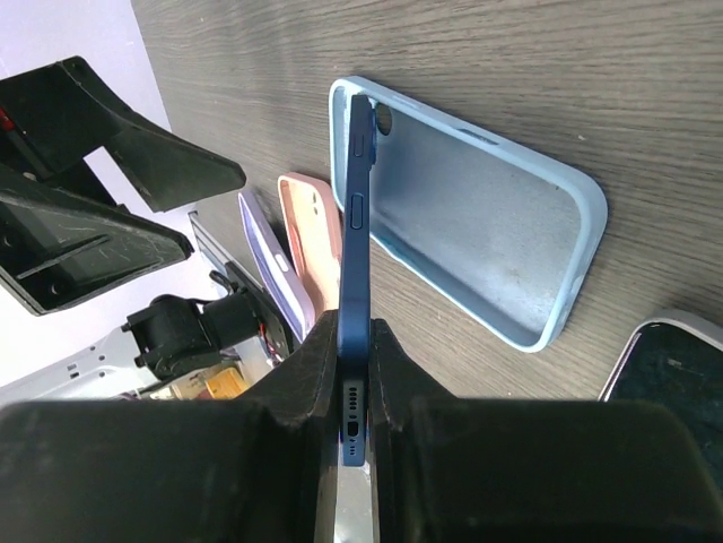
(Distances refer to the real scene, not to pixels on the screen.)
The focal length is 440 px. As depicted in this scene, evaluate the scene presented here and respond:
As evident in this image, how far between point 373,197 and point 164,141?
0.430 ft

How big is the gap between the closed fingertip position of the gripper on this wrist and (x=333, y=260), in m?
0.173

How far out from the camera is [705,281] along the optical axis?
12.1cm

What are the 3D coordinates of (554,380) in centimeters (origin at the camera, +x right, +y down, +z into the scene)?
(8.0, 4.6, 18.4)

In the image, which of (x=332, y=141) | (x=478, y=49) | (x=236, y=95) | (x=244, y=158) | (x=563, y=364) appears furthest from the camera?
(x=244, y=158)

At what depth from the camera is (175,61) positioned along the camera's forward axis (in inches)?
19.64

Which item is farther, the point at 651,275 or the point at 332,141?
the point at 332,141

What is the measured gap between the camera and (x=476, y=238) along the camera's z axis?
19.2 cm

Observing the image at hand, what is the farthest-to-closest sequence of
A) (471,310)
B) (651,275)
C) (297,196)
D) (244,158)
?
(244,158) → (297,196) → (471,310) → (651,275)

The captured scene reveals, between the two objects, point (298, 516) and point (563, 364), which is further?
point (563, 364)

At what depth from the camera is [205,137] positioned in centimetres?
51.2

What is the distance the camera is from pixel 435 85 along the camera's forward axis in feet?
0.587

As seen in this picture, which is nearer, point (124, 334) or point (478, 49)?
point (478, 49)

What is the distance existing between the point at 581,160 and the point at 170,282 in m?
0.812

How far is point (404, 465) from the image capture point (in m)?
0.048

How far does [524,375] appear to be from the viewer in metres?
0.199

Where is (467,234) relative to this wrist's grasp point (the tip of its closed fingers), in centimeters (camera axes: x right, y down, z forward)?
(4.9, -3.4, 4.7)

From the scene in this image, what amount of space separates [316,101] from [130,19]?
0.537 meters

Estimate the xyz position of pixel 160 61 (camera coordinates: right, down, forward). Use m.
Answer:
(-0.256, -0.265, 0.554)

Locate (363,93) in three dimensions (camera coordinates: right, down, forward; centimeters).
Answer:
(0.0, -8.4, 20.9)

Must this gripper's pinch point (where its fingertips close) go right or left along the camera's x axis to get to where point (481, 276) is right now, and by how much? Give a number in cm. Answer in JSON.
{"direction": "right", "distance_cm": 5.6}

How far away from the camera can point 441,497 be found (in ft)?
0.105

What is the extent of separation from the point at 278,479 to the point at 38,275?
0.221 m

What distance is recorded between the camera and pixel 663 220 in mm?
124

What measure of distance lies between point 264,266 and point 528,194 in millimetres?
338

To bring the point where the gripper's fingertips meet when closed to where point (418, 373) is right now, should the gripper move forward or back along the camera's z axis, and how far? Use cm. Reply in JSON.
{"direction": "back", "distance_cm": 5.7}

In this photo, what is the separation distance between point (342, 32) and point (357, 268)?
0.155m
